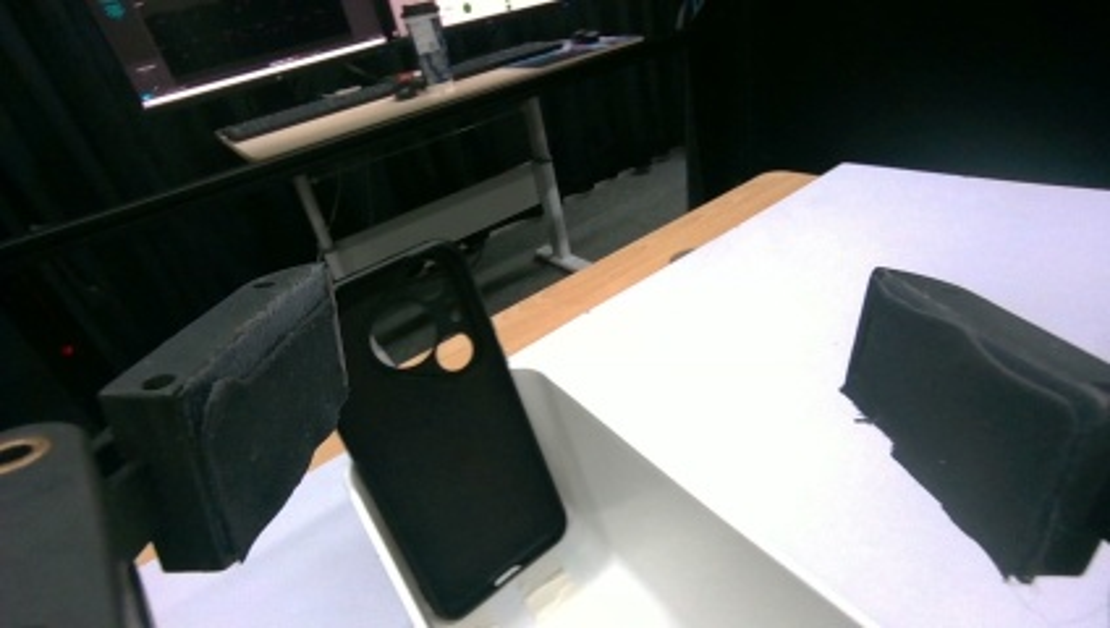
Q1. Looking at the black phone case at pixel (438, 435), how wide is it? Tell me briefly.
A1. Around 3.0 inches, I'd say.

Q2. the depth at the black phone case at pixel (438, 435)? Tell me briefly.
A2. Its depth is about 9.7 inches.

